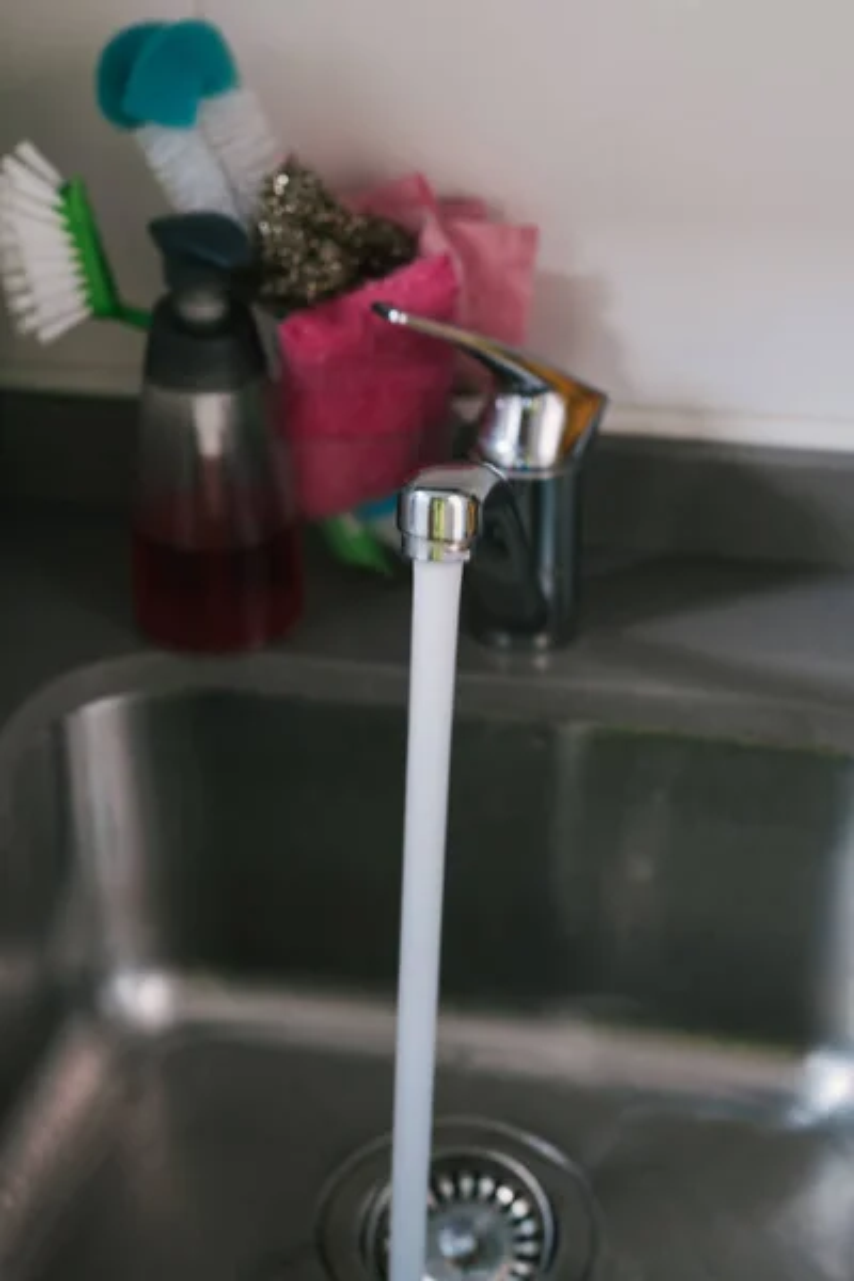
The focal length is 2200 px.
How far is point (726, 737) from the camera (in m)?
0.98
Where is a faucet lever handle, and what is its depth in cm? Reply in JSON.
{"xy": [519, 400], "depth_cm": 93.2}
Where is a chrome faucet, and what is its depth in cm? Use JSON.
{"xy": [507, 496], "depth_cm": 90.7}
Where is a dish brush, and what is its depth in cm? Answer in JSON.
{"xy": [188, 116], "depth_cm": 94.0}
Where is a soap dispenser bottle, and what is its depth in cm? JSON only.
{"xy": [210, 457], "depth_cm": 96.5}
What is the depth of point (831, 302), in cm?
101.1
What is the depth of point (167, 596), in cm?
98.9
